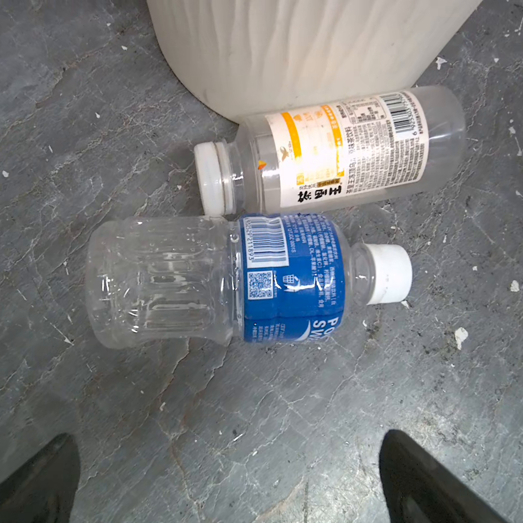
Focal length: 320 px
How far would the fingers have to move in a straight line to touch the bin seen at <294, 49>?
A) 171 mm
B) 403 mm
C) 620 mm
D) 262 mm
A) 171 mm
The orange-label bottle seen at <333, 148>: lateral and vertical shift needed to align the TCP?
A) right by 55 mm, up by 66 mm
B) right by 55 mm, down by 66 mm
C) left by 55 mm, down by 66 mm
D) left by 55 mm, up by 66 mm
A) right by 55 mm, up by 66 mm
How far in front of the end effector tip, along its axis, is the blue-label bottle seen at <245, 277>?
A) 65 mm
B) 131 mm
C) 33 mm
A) 65 mm
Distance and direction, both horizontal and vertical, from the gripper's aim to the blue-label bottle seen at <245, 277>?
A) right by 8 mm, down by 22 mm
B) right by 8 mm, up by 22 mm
B) right by 8 mm, up by 22 mm
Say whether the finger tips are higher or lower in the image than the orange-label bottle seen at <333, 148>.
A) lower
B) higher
A) lower
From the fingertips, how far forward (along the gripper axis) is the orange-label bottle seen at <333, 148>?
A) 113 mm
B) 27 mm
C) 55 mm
A) 113 mm
